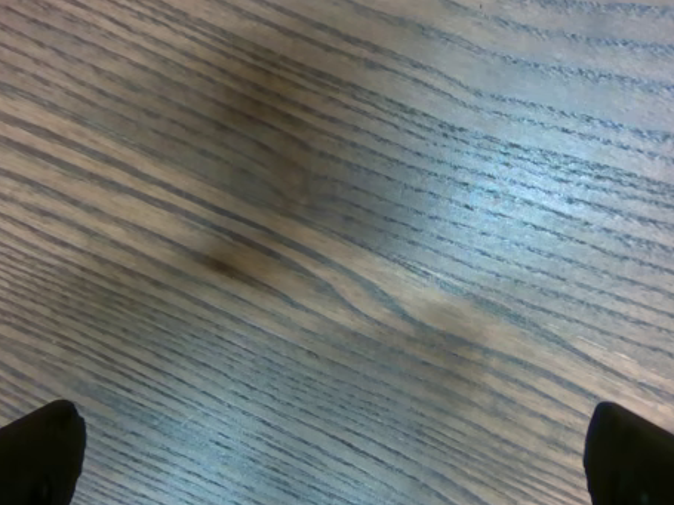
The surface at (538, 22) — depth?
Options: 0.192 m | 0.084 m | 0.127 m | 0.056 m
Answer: 0.127 m
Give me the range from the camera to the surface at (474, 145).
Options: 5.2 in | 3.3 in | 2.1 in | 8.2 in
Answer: 5.2 in
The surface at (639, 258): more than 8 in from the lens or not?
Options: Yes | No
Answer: No
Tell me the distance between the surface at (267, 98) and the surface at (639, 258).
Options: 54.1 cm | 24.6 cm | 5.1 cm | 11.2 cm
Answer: 11.2 cm
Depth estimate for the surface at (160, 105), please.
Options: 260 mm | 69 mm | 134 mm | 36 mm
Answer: 134 mm
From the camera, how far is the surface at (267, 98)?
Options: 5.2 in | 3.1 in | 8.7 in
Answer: 5.2 in
